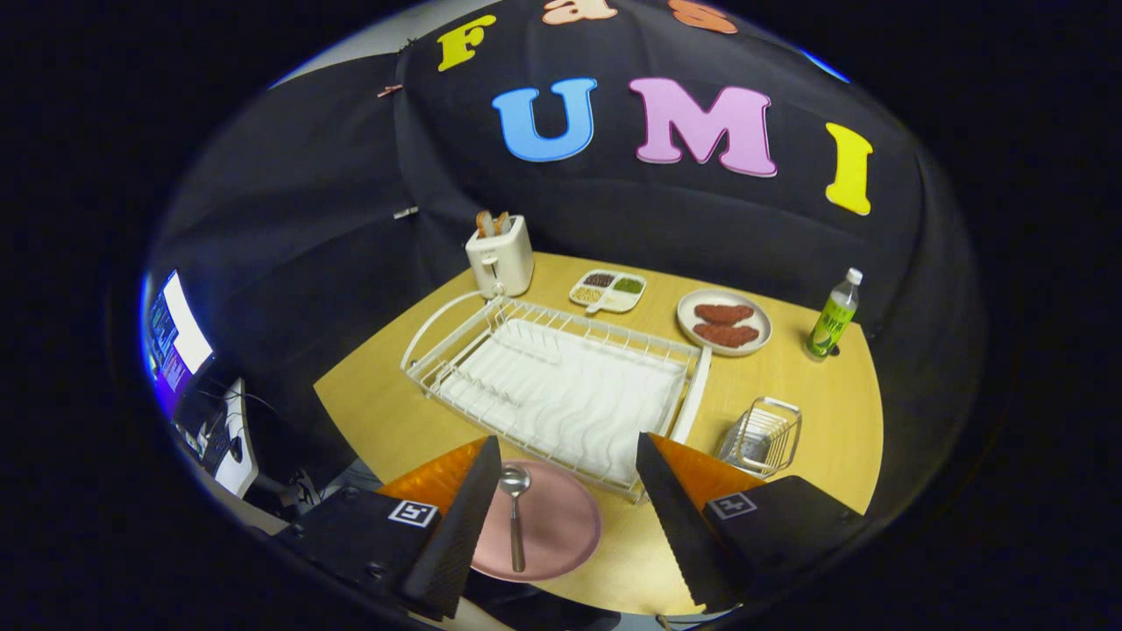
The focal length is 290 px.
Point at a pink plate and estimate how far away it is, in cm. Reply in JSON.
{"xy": [552, 527], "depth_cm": 24.1}
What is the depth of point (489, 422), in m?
0.378
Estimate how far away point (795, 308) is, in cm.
51.9
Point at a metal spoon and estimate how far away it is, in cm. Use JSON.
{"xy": [514, 513], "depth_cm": 25.5}
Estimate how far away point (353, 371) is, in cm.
50.1
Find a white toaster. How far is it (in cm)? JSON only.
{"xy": [500, 254], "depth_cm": 55.9}
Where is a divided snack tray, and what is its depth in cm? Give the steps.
Pixel: (608, 290)
Edge pixels: (570, 292), (643, 292)
Apparent size = 643 - 570 = 73 px
Physical size ≈ 16.2 cm
Depth = focal length · physical size / apparent size = 290 · 16.2 / 73 = 64.4 cm
